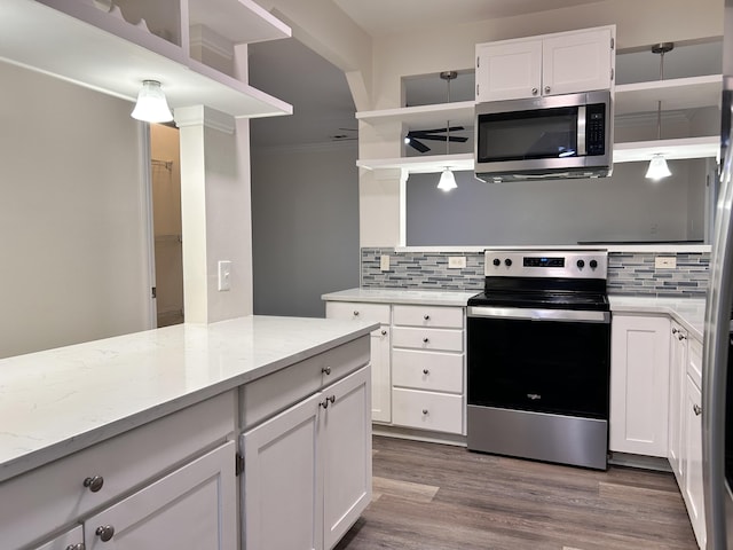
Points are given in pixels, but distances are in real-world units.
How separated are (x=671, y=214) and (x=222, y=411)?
619cm

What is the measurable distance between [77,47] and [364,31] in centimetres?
258

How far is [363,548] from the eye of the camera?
209 cm

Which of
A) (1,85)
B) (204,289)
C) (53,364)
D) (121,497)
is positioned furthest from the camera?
(1,85)

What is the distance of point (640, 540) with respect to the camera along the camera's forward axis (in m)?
2.13

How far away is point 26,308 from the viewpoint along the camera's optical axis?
2625 millimetres

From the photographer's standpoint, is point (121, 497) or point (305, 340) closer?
point (121, 497)

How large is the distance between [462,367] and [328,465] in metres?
1.42

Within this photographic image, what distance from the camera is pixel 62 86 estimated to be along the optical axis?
2.82 meters

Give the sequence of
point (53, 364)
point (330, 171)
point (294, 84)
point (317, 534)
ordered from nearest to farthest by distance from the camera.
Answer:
1. point (53, 364)
2. point (317, 534)
3. point (294, 84)
4. point (330, 171)

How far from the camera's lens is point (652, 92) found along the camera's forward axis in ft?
9.39

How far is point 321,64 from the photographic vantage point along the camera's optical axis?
13.8ft

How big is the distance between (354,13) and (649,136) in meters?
4.16

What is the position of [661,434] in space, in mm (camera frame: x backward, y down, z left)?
(-2682, 813, -1500)

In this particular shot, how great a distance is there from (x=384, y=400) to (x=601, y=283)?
4.81ft

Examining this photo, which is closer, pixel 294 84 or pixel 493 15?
pixel 493 15

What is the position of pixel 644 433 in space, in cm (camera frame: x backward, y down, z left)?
(-272, 82, -143)

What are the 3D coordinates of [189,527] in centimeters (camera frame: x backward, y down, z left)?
(-119, 57, 40)

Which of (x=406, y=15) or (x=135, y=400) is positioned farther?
(x=406, y=15)

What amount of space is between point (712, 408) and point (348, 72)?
3.34m

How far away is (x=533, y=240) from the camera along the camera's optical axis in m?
6.64

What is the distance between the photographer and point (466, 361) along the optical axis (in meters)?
3.03

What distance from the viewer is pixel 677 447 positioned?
2.43 meters
